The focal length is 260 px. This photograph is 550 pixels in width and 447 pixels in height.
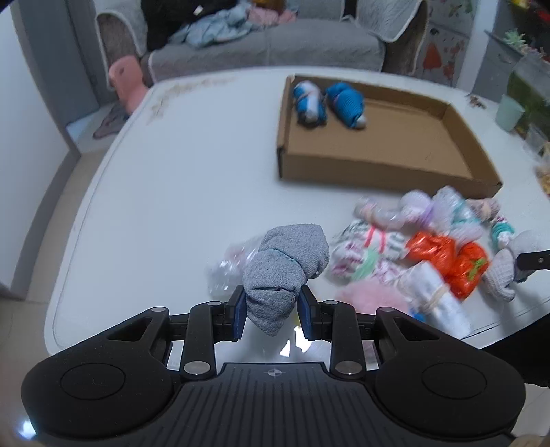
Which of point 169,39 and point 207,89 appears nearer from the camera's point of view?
point 207,89

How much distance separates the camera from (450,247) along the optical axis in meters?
0.23

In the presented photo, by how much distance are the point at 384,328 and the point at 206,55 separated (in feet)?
4.01

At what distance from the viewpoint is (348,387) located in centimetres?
5.1

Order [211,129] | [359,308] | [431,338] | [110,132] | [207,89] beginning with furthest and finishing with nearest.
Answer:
1. [110,132]
2. [207,89]
3. [211,129]
4. [359,308]
5. [431,338]

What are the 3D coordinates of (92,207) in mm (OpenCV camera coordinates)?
(-266, -39, 307)

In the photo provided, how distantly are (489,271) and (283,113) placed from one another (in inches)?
12.79

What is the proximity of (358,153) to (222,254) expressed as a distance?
0.772 feet

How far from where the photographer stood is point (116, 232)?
284 mm

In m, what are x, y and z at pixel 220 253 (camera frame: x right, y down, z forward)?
(-0.058, 0.020, 0.269)

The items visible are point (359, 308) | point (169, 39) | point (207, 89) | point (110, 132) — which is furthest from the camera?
point (110, 132)

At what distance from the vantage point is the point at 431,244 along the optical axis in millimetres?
233

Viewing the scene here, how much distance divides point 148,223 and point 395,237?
283mm

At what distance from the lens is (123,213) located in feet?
0.99

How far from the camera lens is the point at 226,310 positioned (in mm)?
112

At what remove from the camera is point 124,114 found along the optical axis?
1303 millimetres

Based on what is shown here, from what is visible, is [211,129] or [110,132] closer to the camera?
[211,129]

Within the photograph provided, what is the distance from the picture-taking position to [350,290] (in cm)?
19.4

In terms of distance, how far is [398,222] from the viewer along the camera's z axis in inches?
9.39

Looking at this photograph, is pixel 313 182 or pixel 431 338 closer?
pixel 431 338

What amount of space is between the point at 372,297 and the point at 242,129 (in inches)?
12.57

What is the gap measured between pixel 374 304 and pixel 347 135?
27.7 cm

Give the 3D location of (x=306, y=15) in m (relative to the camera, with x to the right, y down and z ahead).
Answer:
(0.185, -1.312, 1.126)
